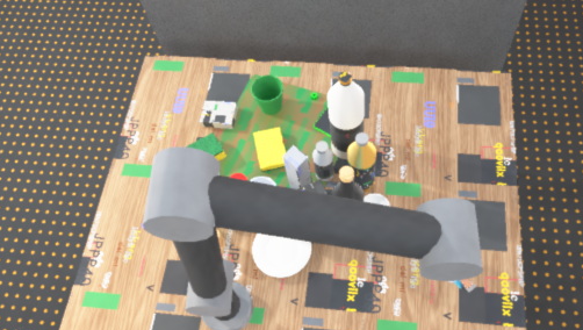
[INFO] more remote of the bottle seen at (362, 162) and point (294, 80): point (294, 80)
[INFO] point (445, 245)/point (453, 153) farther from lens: point (453, 153)
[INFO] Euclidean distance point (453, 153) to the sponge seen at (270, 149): 0.5 m
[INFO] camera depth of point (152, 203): 0.7 m
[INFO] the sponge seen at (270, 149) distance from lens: 1.5 m
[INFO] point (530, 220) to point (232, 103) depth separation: 0.7 m
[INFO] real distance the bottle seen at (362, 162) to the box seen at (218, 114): 0.5 m
